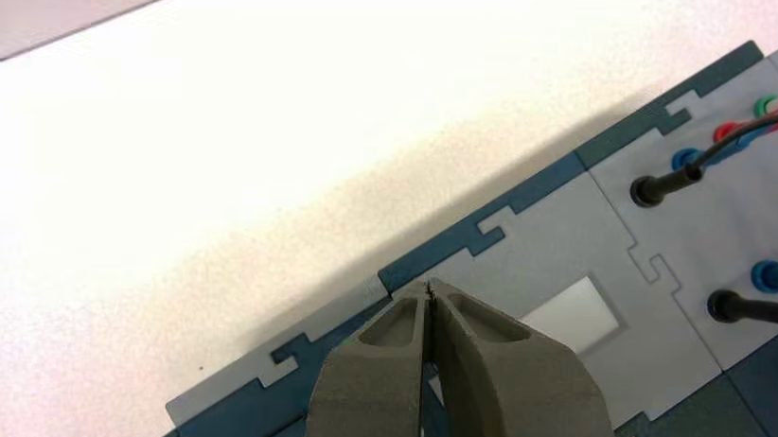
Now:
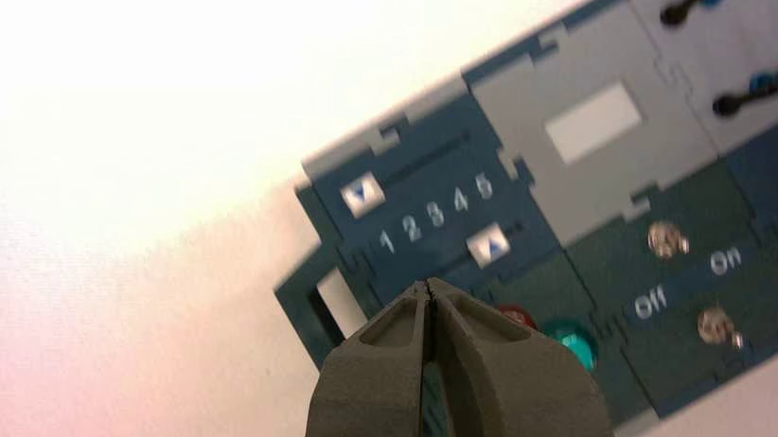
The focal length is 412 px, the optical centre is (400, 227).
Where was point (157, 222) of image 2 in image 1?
[14, 418]
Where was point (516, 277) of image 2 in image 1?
out of view
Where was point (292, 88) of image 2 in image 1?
[196, 241]
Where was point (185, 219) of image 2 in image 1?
[53, 412]
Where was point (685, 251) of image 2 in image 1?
out of view
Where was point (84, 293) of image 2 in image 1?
out of view
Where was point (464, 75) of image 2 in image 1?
[383, 275]
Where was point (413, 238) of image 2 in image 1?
out of view
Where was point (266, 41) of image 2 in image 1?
[165, 184]
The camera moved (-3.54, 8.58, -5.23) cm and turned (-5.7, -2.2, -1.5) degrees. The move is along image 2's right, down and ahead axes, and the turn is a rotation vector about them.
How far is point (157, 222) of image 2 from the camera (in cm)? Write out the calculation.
In image 1: (14, 418)
Lens distortion: small
With the camera's turn undone = (14, 418) rotated by (5.7, 2.2, 1.5) degrees = (52, 356)
Parallax in y = 356 − 222 = 134 px
Pixels from centre = 356 − 227 = 129 px
Depth = (focal length × move down − pixels from centre × move ahead) ÷ parallax = (412 × 8.58 − 129 × (-5.23)) ÷ 134 = (3534.96 − (-674.67)) ÷ 134 = 4209.63 ÷ 134 = 31.4 cm
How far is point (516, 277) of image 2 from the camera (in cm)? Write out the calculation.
In image 1: out of view, so can't triangulate
Depth by eye ≈ 22.1 cm
